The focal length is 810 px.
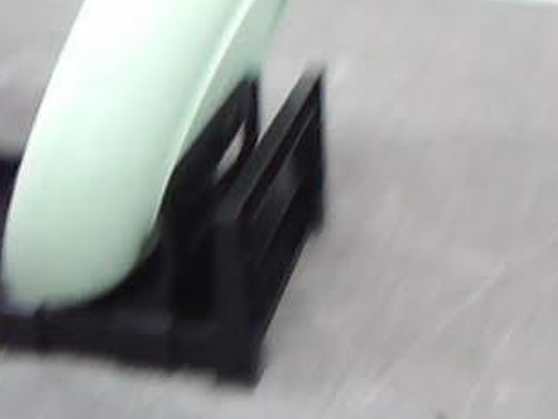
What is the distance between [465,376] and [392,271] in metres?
0.072

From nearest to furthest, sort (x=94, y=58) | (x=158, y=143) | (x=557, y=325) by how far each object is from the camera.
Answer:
(x=94, y=58) < (x=158, y=143) < (x=557, y=325)

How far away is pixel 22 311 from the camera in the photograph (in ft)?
1.058

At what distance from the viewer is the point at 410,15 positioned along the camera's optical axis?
63.5 cm

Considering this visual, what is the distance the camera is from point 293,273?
0.368 m

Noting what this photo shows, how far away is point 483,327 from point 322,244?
0.091 metres

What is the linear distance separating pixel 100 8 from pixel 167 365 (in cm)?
14.4

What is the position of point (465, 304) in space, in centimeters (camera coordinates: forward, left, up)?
(34.4, -8.0, -4.1)

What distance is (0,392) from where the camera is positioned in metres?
0.316

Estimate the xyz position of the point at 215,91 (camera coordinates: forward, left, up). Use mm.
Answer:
(292, 21, 41)

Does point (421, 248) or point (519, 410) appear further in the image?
point (421, 248)

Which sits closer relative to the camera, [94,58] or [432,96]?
[94,58]

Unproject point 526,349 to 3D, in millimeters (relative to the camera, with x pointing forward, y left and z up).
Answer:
(319, -100, -57)

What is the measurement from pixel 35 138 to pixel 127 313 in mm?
101

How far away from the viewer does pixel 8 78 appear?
54.8cm

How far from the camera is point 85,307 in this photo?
12.57 inches

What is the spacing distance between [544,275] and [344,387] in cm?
11.6

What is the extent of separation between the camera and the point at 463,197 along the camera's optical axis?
0.417 metres

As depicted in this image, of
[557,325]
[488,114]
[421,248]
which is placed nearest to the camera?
[557,325]

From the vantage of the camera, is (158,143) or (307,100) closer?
(158,143)

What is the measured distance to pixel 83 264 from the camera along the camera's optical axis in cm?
26.7

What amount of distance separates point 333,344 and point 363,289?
3.8 centimetres

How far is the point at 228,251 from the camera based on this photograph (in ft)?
0.913
